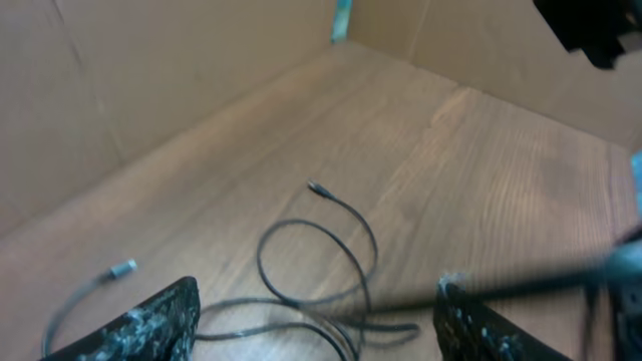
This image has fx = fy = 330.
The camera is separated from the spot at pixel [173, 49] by 0.52 metres.
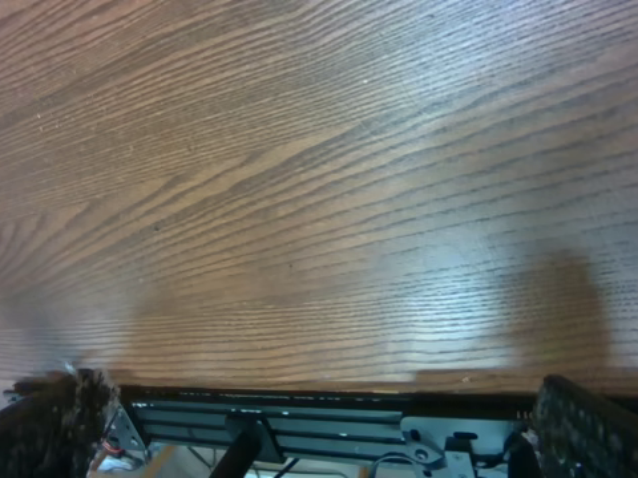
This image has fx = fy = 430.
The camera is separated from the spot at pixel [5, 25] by 0.34 metres.
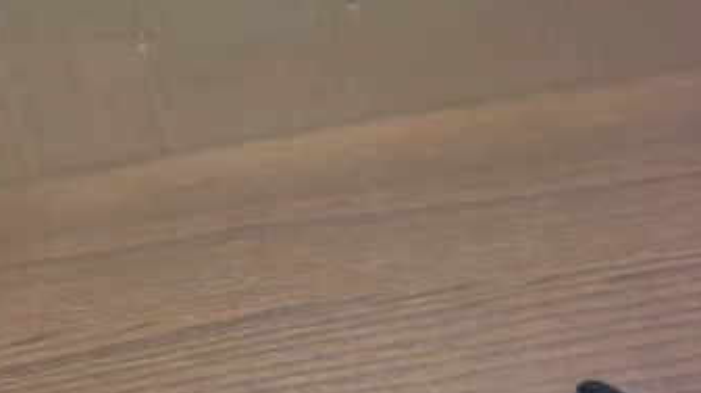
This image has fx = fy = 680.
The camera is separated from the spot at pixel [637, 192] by 0.47 metres.
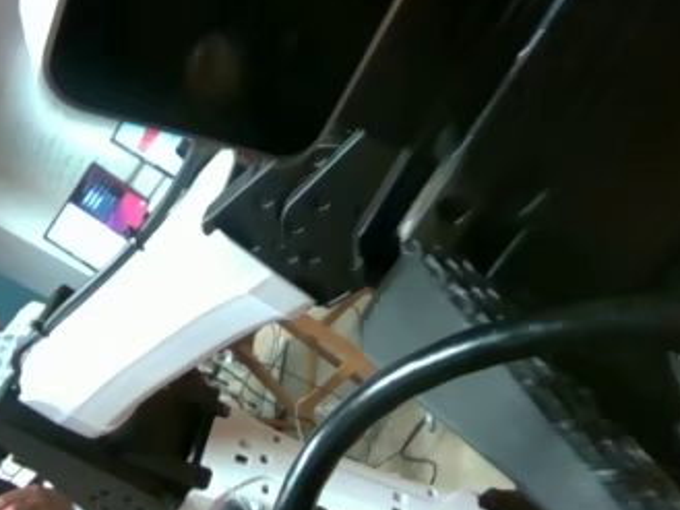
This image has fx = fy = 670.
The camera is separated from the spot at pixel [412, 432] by 1.99 metres.
